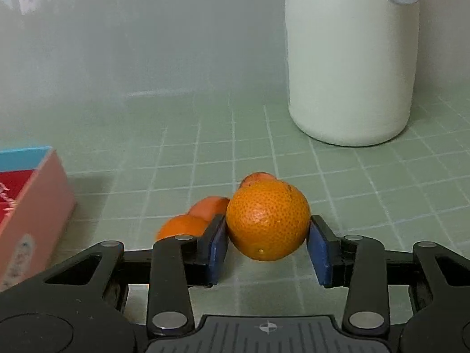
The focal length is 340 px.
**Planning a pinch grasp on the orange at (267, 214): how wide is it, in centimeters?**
3.4 cm

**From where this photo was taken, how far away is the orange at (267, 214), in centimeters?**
13.0 cm

